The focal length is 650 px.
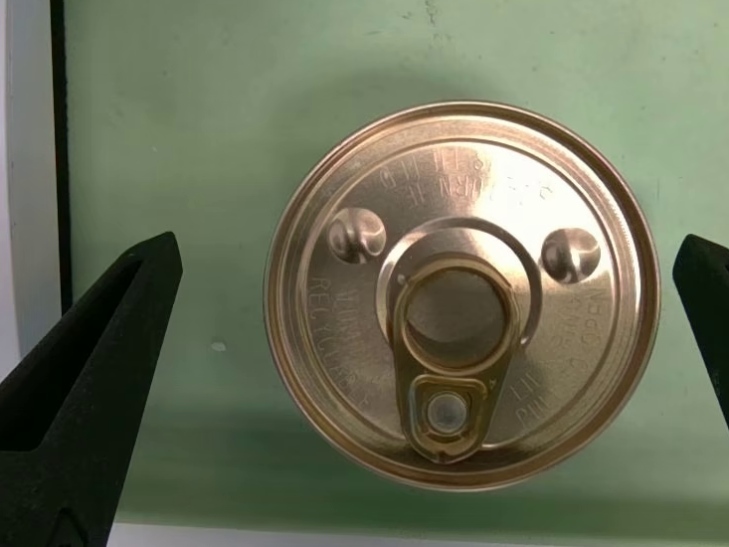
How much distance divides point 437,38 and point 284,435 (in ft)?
0.313

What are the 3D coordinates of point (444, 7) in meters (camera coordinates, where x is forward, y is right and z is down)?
(0.138, 0.017, -0.057)

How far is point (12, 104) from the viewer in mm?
116

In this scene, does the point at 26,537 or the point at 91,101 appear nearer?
the point at 26,537

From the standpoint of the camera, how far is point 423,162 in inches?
4.29

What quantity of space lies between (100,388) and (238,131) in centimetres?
7.5

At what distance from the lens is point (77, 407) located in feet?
0.256

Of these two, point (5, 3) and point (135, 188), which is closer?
point (5, 3)

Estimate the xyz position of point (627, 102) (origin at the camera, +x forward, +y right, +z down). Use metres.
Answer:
(0.139, 0.057, -0.037)

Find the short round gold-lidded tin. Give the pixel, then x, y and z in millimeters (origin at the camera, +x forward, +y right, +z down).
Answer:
[461, 291], at (110, 17, 3)

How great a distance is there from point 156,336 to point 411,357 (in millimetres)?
43

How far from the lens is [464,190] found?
0.357ft

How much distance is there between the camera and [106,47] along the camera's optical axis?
14.2 cm

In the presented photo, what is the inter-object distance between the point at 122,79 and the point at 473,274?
0.296 ft

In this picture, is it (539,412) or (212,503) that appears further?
(212,503)

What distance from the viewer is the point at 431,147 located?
109 mm

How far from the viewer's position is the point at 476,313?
11.1cm

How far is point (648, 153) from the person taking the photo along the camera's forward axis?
140 millimetres
